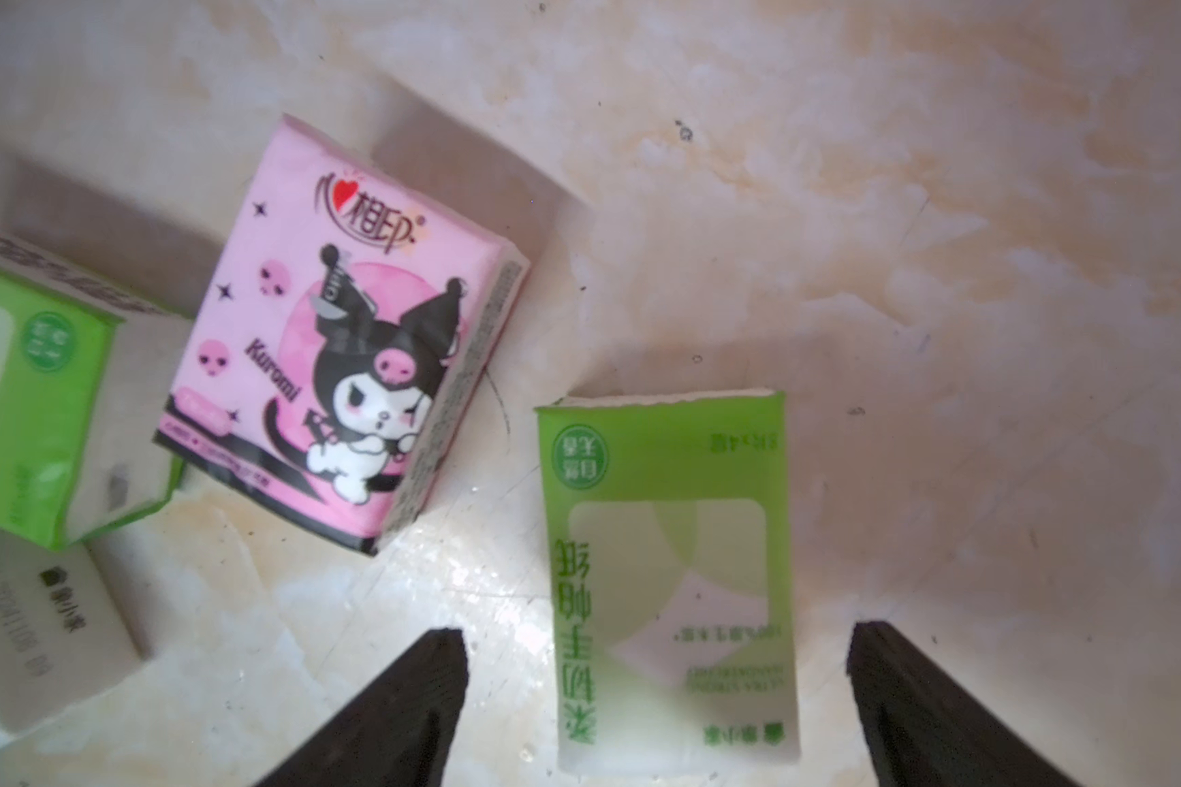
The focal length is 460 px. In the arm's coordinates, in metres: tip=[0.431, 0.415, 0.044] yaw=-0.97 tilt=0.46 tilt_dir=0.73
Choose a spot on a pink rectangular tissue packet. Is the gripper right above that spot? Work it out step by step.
Pink rectangular tissue packet: at (334, 340)
Where the gripper would land: (651, 665)
Offset right in the image ≈ -0.064 m
Offset up in the image ≈ 0.062 m
Image right, in the arm's axes = (cos(yaw), sin(yaw)) = (cos(-0.97), sin(-0.97)) = (0.565, -0.825)
Image up, in the arm's axes = (-sin(yaw), cos(yaw)) = (0.825, 0.565)
Move = offset right * image right + offset up * image up = -0.064 * (0.565, -0.825) + 0.062 * (0.825, 0.565) = (0.015, 0.088) m
Target = tip + move = (0.431, 0.415) + (0.015, 0.088) = (0.446, 0.503) m
Distance to move = sqrt(0.015^2 + 0.088^2) = 0.089 m
Lined up (within 0.02 m)? 0.089 >= 0.02, so no
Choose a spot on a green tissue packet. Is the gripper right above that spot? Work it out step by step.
Green tissue packet: at (673, 538)
Where the gripper would land: (651, 665)
Offset right in the image ≈ 0.004 m
Offset up in the image ≈ 0.026 m
Image right, in the arm's axes = (cos(yaw), sin(yaw)) = (cos(-0.97), sin(-0.97)) = (0.565, -0.825)
Image up, in the arm's axes = (-sin(yaw), cos(yaw)) = (0.825, 0.565)
Move = offset right * image right + offset up * image up = 0.004 * (0.565, -0.825) + 0.026 * (0.825, 0.565) = (0.024, 0.011) m
Target = tip + move = (0.431, 0.415) + (0.024, 0.011) = (0.455, 0.426) m
Distance to move = sqrt(0.024^2 + 0.011^2) = 0.026 m
Lined up (within 0.02 m)? 0.026 >= 0.02, so no
